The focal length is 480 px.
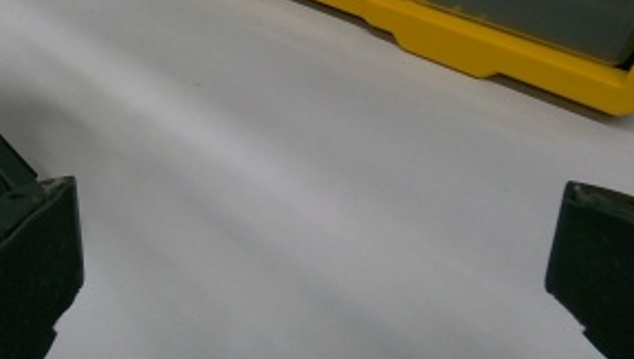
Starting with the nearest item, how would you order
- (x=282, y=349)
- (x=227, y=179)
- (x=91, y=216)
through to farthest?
1. (x=282, y=349)
2. (x=91, y=216)
3. (x=227, y=179)

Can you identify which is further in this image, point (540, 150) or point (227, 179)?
point (540, 150)

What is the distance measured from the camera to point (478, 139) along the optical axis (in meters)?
0.238

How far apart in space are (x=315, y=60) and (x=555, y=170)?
13.6 centimetres

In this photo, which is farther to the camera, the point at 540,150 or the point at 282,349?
the point at 540,150

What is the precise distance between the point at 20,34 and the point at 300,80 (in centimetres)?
18.4

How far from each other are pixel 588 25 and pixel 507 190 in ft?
0.313

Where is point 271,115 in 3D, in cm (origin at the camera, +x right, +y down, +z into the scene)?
(-2.3, -3.2, 24.1)

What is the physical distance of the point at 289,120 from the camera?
239 millimetres

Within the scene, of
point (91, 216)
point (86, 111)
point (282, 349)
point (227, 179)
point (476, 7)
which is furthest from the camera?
point (476, 7)

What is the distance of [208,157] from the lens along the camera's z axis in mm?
218

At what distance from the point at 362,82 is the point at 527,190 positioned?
10.0cm

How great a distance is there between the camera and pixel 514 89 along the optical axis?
0.884 feet

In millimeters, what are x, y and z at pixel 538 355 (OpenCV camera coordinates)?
(71, 57, 166)

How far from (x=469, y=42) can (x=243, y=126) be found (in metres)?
0.131

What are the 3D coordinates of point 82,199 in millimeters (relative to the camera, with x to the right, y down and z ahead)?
(-100, 9, 195)

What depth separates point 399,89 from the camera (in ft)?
0.865

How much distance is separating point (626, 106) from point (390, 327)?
6.44 inches

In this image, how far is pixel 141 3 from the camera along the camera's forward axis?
0.315 m

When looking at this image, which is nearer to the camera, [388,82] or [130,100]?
[130,100]

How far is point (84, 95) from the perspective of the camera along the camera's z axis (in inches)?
9.56

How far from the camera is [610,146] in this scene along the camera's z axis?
242mm

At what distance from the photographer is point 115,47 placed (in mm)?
277
